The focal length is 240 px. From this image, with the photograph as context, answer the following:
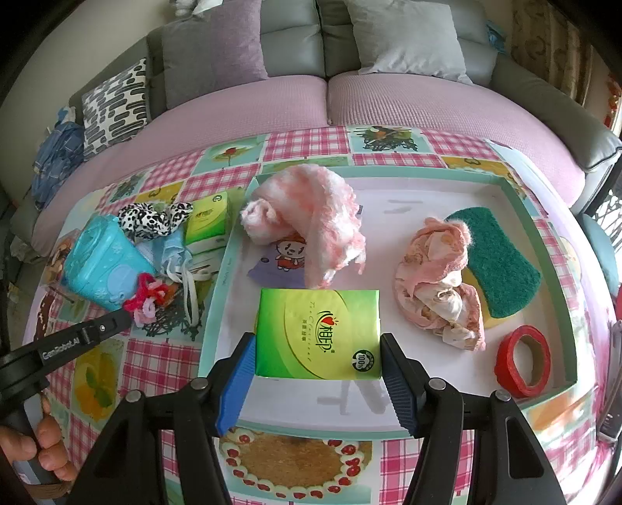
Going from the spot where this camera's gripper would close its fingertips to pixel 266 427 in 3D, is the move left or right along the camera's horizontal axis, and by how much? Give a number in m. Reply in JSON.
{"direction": "left", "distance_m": 0.030}

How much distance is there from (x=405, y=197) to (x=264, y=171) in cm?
18.0

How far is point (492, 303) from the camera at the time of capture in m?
0.132

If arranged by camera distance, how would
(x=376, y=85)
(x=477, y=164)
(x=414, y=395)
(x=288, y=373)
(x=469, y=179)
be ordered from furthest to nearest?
(x=376, y=85), (x=477, y=164), (x=469, y=179), (x=288, y=373), (x=414, y=395)

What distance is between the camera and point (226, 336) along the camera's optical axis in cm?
17.1

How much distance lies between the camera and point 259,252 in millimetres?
206

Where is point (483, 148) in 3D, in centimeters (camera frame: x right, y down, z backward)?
(26.9, -20.1, -27.4)

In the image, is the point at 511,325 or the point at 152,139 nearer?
the point at 511,325

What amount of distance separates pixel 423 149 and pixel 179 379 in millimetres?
393

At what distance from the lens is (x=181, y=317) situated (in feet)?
0.642

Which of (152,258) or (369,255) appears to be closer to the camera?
(369,255)

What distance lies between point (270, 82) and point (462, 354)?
830 millimetres

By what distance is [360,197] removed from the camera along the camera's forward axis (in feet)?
0.766

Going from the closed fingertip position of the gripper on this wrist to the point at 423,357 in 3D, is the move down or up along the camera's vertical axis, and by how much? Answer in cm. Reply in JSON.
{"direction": "down", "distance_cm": 2.2}

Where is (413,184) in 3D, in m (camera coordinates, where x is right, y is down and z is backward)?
(0.104, -0.095, -0.227)

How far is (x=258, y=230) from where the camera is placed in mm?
179

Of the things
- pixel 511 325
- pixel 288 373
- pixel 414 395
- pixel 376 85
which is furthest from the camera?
pixel 376 85

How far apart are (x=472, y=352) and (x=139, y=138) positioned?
94.5cm

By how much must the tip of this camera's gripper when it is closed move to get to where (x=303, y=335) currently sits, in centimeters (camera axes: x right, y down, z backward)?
(-0.7, -0.7, 1.8)

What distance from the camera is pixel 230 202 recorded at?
25.2 cm

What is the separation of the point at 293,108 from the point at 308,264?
1.459ft

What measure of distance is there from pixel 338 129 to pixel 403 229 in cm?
22.3

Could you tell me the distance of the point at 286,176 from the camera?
0.584ft

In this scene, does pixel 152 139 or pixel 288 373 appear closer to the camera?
pixel 288 373

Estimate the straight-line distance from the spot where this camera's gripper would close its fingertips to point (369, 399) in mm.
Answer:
61

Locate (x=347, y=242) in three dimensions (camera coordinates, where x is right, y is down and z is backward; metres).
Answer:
(0.017, -0.017, -0.128)

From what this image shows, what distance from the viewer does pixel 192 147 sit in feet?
1.292
